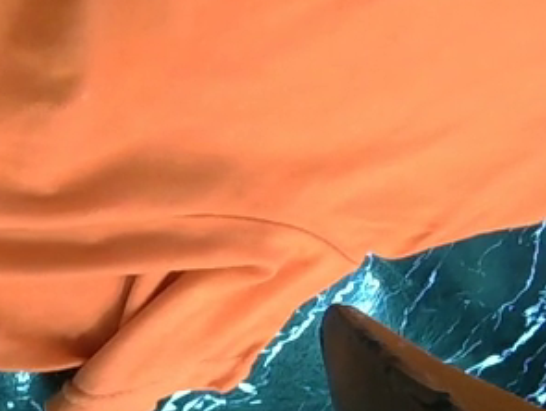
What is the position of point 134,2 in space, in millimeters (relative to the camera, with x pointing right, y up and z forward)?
(-37, 54, 190)

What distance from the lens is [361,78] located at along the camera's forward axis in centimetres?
23.8

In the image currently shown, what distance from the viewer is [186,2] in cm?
19.6

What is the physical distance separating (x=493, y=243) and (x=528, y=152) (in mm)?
54

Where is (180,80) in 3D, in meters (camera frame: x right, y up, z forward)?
(-0.027, 0.037, 0.211)

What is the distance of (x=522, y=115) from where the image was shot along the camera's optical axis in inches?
10.95

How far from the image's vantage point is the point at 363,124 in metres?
0.252

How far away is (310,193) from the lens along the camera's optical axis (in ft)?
0.862

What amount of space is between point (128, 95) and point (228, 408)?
0.198 metres

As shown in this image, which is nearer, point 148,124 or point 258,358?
point 148,124

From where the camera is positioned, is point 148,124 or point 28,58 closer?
point 28,58

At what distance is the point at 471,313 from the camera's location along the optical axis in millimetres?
367

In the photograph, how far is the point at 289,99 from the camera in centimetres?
23.2

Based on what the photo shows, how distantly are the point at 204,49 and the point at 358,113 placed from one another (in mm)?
63

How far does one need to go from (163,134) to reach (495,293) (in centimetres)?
20.7

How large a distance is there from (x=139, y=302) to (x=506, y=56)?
152mm

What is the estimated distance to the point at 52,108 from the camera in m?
0.198

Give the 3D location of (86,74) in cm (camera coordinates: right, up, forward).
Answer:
(-5.2, 3.6, 19.7)

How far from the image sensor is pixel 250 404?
0.357 meters

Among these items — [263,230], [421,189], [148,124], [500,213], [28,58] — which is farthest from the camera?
[500,213]

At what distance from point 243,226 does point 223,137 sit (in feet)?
0.130

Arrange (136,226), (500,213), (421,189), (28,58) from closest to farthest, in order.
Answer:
(28,58)
(136,226)
(421,189)
(500,213)

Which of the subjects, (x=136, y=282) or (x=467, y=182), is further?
(x=467, y=182)
